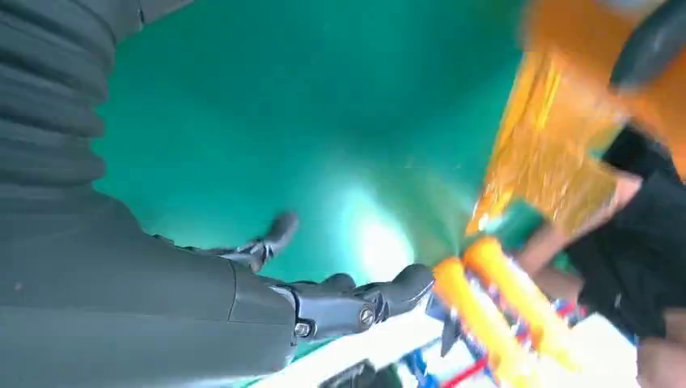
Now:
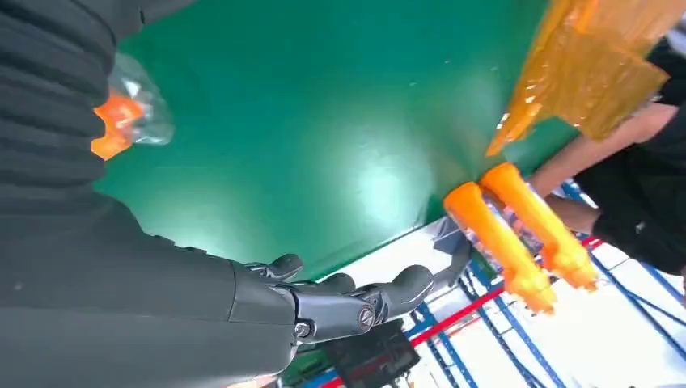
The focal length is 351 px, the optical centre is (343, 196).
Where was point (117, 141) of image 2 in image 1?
hidden
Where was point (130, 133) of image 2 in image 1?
hidden
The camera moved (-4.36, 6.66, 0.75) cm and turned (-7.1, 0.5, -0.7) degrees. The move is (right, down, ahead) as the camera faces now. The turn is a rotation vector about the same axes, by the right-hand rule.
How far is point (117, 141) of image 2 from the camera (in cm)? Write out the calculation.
Match in image 1: hidden, so can't triangulate
Estimated depth ≈ 22.7 cm
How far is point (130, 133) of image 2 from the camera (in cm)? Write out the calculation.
Match in image 1: hidden, so can't triangulate
Estimated depth ≈ 22.7 cm
